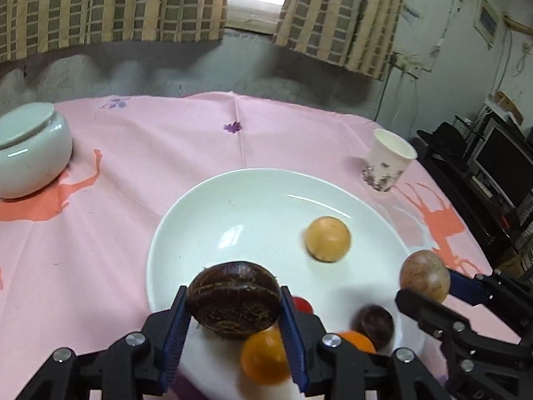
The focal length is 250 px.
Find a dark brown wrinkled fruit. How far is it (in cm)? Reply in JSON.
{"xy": [233, 299], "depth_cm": 9.5}
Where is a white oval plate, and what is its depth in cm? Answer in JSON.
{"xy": [252, 213], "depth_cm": 25.7}
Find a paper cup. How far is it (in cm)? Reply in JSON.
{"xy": [391, 154], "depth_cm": 27.7}
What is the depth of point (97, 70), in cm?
67.5
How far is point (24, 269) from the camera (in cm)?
17.2
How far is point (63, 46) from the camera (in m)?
0.543
